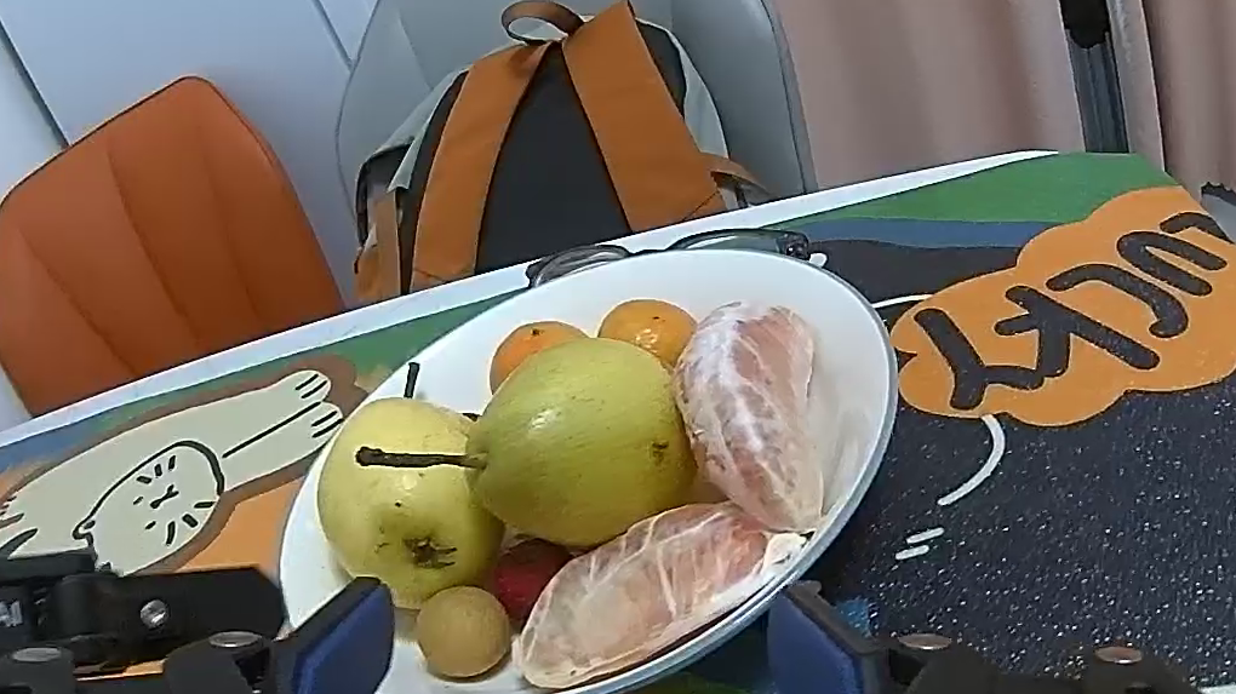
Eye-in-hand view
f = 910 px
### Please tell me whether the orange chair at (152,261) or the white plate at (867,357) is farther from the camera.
The orange chair.

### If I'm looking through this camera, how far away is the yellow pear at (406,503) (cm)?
25.2 centimetres.

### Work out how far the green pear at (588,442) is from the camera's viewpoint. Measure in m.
0.234 metres.

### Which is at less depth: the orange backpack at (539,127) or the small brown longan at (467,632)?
The small brown longan.

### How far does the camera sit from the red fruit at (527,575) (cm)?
25.6 centimetres.

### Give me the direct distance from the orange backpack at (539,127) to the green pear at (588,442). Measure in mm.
530 millimetres.

